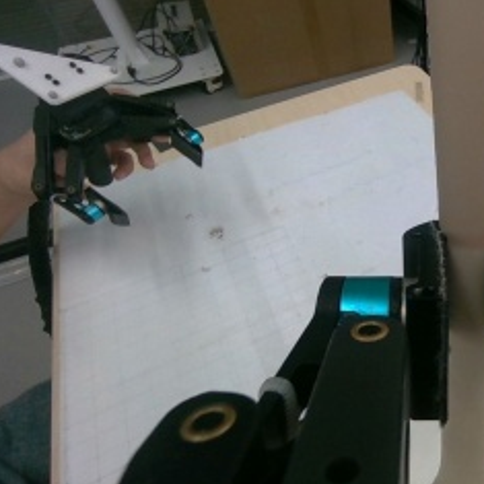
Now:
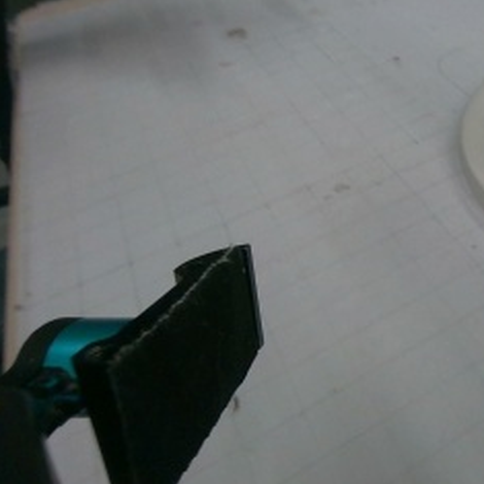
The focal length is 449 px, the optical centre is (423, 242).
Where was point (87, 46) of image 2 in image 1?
[107, 236]
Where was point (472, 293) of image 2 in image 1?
out of view
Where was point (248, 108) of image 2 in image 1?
[217, 321]
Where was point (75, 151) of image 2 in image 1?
[97, 354]
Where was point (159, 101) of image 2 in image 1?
[156, 307]
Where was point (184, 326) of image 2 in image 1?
on the gripper
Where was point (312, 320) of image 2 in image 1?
out of view
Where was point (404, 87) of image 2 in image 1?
hidden
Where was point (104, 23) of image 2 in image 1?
[120, 209]
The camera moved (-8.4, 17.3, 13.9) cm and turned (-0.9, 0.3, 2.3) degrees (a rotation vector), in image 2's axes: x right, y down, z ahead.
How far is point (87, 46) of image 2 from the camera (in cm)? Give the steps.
In image 1: (107, 236)
Lens distortion: small
Corrected for the turn = (107, 236) rotated by (0.9, -0.3, -2.3) degrees = (103, 242)
Shift in y = 242 - 46 = 196 px
Pixels from centre = 242 - 242 = 0 px
Depth = (focal length · move down - pixels from centre · move ahead) / shift = (449 · 17.3 - 0 · 13.9) / 196 = (7767.7 - 0) / 196 = 7767.7 / 196 = 39.6 cm
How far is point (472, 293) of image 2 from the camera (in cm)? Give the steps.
In image 1: out of view, so can't triangulate
Depth ≈ 19.7 cm
